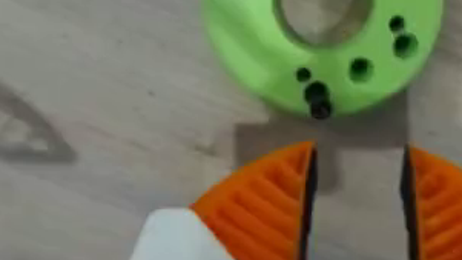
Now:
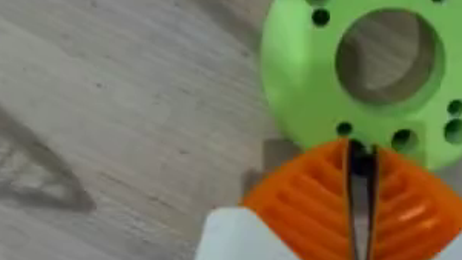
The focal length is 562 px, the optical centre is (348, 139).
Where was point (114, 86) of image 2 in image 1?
[79, 37]
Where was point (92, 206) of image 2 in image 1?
[76, 156]
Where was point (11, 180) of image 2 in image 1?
out of view
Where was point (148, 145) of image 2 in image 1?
[118, 90]
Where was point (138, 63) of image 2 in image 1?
[99, 12]
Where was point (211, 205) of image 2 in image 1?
[185, 142]
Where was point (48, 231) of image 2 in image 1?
[37, 183]
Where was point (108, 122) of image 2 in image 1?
[78, 72]
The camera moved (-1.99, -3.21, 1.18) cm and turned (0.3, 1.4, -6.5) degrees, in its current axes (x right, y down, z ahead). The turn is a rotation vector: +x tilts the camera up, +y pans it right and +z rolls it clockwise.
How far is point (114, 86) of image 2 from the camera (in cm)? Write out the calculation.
In image 1: (79, 37)
Lens distortion: small
Corrected for the turn = (79, 37) rotated by (-0.3, -1.4, 6.5) degrees = (76, 8)
Disparity in y = 8 - 86 = -78 px
Pixels from centre = 8 - 139 = -131 px
Depth = (focal length * move down - pixels from centre * move ahead) / disparity = (562 * (-3.21) - (-131) * 1.18) / (-78) = (-1804.02 - (-154.58)) / (-78) = -1649.44 / (-78) = 21.1 cm
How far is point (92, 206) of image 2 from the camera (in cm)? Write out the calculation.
In image 1: (76, 156)
Lens distortion: small
Corrected for the turn = (76, 156) rotated by (-0.3, -1.4, 6.5) degrees = (59, 127)
Disparity in y = 127 - 206 = -79 px
Pixels from centre = 127 - 139 = -12 px
Depth = (focal length * move down - pixels from centre * move ahead) / disparity = (562 * (-3.21) - (-12) * 1.18) / (-79) = (-1804.02 - (-14.16)) / (-79) = -1789.86 / (-79) = 22.7 cm
